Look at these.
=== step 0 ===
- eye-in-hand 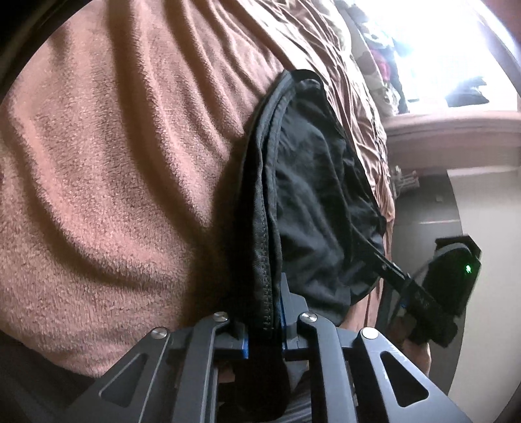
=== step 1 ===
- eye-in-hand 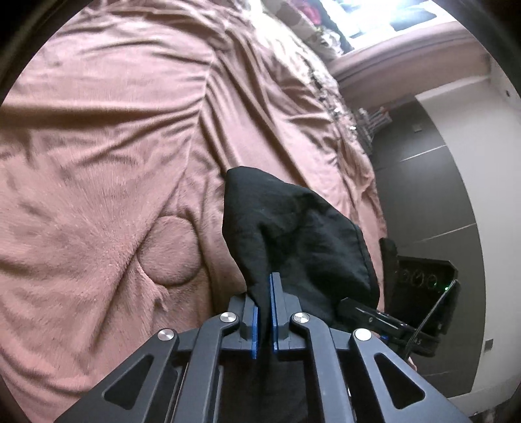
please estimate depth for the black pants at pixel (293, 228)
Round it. 0.15 meters
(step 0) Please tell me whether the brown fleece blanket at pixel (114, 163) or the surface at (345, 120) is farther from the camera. the surface at (345, 120)
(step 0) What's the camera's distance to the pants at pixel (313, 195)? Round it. 0.19 meters
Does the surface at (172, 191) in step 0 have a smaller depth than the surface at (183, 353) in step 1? no
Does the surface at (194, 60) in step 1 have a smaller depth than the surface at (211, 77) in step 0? no
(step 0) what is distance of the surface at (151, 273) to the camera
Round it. 0.07 meters
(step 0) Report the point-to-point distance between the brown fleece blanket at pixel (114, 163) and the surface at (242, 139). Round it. 0.08 meters
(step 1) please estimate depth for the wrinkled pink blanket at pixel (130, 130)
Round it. 0.12 meters
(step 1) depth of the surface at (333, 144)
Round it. 0.46 meters
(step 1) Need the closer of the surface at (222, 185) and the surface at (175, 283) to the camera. the surface at (175, 283)
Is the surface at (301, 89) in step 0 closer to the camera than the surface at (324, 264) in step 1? no
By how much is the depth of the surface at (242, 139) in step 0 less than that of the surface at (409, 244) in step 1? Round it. 1.10 meters
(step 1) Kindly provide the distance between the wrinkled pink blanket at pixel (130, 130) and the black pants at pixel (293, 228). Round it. 0.15 meters
